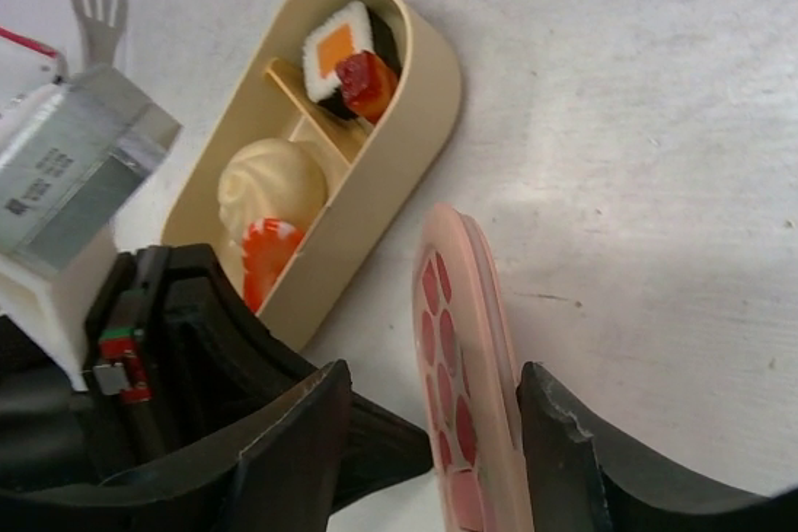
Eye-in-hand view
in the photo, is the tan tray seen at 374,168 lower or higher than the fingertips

Higher

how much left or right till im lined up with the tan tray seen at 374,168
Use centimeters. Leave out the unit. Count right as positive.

-2.8

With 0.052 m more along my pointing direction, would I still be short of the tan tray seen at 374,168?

Yes

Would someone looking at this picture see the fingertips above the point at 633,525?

Yes

